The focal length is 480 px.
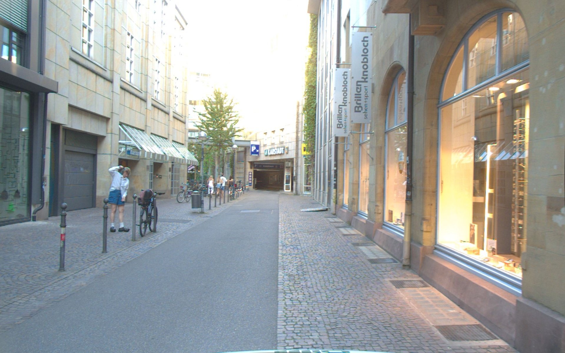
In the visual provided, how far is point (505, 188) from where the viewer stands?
18.9ft

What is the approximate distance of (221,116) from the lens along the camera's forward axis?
3957cm

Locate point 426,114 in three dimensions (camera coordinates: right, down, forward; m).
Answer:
(2.19, -0.88, 7.45)

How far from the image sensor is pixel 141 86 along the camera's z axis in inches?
1032

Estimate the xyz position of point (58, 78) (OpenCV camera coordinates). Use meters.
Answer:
(-7.75, -3.07, 16.13)

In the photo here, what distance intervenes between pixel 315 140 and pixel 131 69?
13401 millimetres

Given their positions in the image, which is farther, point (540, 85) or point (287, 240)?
point (287, 240)

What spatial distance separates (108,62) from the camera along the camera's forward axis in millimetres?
20974

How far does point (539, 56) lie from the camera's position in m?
4.14

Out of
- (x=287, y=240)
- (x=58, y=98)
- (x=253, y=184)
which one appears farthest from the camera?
(x=253, y=184)

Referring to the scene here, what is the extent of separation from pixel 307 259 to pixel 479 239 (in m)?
3.23

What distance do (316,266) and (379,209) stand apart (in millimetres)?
3585

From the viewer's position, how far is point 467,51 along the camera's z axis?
7319mm

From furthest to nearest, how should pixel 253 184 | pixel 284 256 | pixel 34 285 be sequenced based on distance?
1. pixel 253 184
2. pixel 284 256
3. pixel 34 285

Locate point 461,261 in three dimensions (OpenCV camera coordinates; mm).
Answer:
(2327, 1119, 6329)

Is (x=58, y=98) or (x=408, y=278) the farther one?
(x=58, y=98)

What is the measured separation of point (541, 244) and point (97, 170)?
20.3 metres

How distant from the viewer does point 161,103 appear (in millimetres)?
30348

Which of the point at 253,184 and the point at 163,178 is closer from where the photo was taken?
the point at 163,178

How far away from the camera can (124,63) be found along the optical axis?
23.5m

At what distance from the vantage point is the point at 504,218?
5812mm

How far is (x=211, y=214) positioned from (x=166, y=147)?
9419 millimetres

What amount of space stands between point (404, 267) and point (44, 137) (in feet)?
39.6
